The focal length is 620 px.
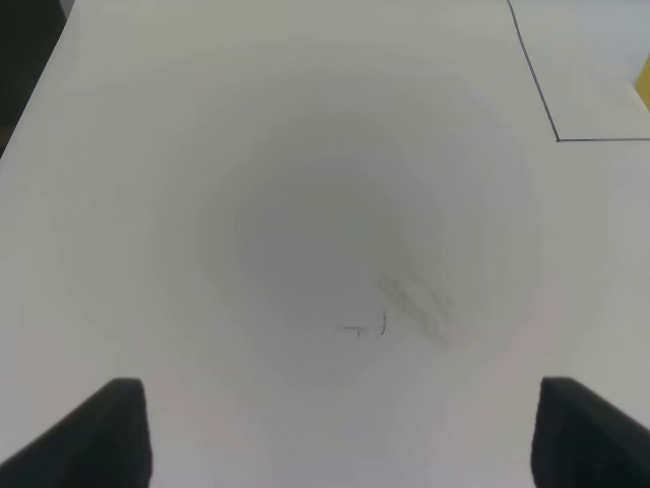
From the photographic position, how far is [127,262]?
441 millimetres

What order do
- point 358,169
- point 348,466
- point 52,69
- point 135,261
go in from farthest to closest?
1. point 52,69
2. point 358,169
3. point 135,261
4. point 348,466

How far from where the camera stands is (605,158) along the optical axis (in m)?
0.498

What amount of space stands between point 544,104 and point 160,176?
331mm

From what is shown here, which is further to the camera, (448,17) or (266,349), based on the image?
(448,17)

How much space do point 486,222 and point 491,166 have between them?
0.059 metres

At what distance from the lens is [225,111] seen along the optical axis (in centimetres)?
54.0

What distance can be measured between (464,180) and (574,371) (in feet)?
0.553

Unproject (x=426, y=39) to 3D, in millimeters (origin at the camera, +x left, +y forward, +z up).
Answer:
(-99, 599, 194)

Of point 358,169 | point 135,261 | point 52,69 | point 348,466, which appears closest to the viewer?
point 348,466

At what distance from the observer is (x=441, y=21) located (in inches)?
24.28

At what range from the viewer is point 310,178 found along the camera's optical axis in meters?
0.490

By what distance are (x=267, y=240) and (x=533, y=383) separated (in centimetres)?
20.4

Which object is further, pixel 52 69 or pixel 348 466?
pixel 52 69

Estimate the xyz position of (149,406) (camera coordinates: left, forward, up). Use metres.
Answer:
(0.104, 0.373, -0.099)

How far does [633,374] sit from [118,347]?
1.059ft

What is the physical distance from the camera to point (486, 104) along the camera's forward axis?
54.0 centimetres

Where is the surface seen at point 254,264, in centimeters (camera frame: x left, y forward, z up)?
(4.9, 43.8, -1.7)

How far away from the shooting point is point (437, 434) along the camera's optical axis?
0.362 meters

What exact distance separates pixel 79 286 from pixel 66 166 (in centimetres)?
12.3

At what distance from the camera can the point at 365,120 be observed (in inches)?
20.87

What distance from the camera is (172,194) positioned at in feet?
1.578

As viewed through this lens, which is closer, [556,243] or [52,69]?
[556,243]
